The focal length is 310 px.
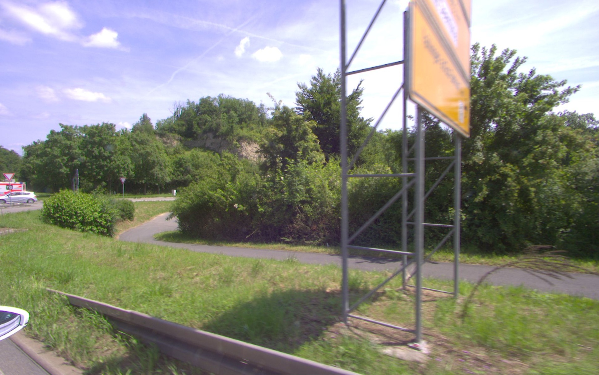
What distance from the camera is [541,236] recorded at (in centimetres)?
894

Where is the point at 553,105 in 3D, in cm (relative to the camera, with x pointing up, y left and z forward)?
(250, -753, 908)

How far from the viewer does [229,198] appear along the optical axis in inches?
646

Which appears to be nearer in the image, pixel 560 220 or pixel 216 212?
pixel 560 220

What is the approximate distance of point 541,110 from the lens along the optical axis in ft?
29.0

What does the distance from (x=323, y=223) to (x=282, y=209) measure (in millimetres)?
2570

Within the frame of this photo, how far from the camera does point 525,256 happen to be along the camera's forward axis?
8.32 meters

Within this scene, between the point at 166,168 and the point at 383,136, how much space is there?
68449 mm

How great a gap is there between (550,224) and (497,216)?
1385 mm

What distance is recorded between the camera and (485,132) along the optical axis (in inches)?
447

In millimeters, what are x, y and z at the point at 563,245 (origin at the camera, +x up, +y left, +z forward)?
(-1379, -7232, 8403)

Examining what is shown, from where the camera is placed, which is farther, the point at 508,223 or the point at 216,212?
the point at 216,212

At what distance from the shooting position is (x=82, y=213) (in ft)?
44.7

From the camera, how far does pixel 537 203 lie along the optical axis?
853 centimetres

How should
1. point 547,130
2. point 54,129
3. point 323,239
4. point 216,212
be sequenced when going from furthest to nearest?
point 54,129, point 216,212, point 323,239, point 547,130

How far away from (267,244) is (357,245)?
4.33 meters

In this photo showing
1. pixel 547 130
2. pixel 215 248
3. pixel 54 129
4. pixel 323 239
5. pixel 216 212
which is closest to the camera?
pixel 547 130

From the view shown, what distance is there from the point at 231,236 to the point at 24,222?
343 inches

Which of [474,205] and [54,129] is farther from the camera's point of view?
[54,129]

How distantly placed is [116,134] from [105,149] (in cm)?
415

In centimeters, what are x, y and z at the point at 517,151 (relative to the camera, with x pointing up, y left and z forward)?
(123, -659, 928)

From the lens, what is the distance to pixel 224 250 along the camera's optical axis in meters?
13.4

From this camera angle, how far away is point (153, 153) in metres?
60.6
